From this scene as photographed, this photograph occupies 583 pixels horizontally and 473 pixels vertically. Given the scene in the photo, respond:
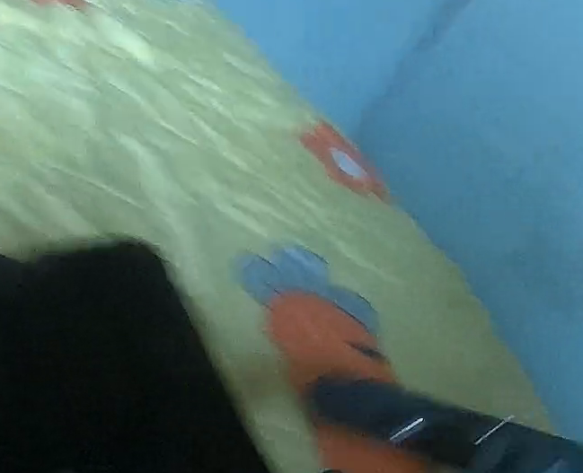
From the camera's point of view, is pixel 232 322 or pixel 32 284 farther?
pixel 232 322

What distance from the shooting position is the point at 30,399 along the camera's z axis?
195 millimetres

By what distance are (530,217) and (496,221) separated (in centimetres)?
4.9

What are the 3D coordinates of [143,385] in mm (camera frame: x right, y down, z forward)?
(-53, 53, 230)

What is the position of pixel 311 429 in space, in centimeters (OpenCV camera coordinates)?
(1.0, 8.4, 28.5)

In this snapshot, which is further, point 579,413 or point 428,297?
point 579,413

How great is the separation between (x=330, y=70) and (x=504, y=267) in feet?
1.524

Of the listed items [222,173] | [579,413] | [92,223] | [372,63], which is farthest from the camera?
[372,63]

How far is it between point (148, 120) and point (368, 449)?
24.5cm

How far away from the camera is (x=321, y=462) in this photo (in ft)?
0.893

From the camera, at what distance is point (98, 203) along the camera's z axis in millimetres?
321

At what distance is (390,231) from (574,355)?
364 millimetres

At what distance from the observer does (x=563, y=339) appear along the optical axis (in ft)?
2.418

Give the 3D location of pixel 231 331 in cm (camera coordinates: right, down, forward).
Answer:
(-2.7, 4.3, 30.4)

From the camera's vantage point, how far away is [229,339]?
0.299 metres

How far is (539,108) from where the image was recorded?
798mm

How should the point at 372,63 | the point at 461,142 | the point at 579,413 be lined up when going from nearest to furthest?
1. the point at 579,413
2. the point at 461,142
3. the point at 372,63

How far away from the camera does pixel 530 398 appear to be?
449mm

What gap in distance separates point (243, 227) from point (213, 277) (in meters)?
0.061

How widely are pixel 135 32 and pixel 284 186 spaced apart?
18.7 cm

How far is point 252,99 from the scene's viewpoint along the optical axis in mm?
543

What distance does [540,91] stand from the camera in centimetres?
79.8

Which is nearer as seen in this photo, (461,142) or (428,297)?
(428,297)
